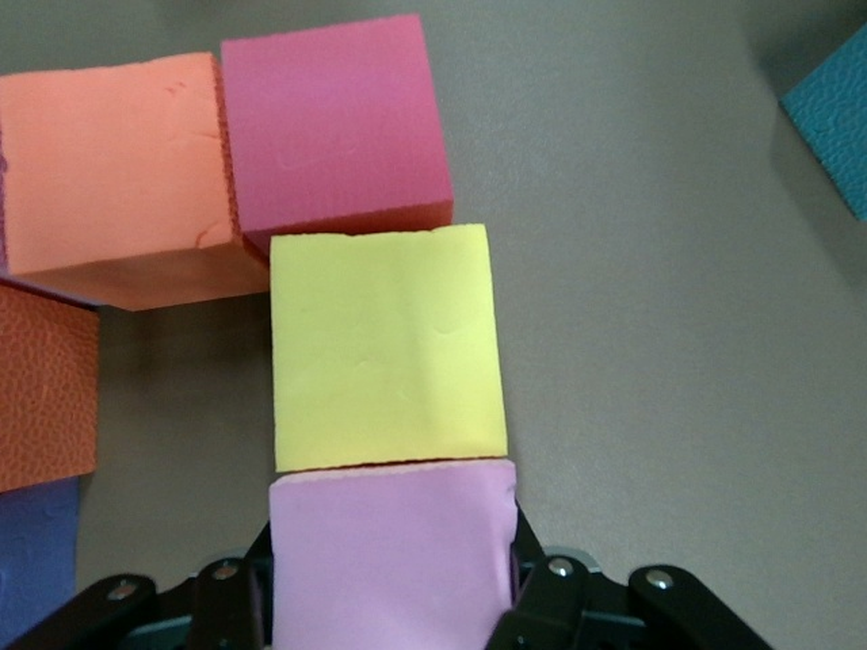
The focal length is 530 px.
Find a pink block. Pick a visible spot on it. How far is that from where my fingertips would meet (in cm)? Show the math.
Where the fingertips would meet: pixel (402, 517), depth ≈ 16.4 cm
Pink block: pixel (335, 132), depth ≈ 14.5 cm
Ahead = object depth - fingertip depth = 14.5 - 16.4 = -1.9 cm
Right of the fingertips ≈ -1.7 cm
Down from the fingertips ≈ -11.4 cm
Straight-line distance = √(ahead² + right² + down²) = √((-1.9)² + (-1.7)² + (-11.4)²) = 11.7 cm
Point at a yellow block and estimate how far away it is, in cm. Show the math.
Position in the image: (386, 362)
Edge pixels: (375, 235), (392, 460)
Span in the image = √((392 - 375)² + (460 - 235)²) = 226 px
Physical span ≈ 6.0 cm
Distance from the camera = focal length × physical span / span in the image = 530 × 6.0 / 226 = 14.1 cm
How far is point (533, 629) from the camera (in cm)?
8.7
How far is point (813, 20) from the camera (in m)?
0.22
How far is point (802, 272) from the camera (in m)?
0.20
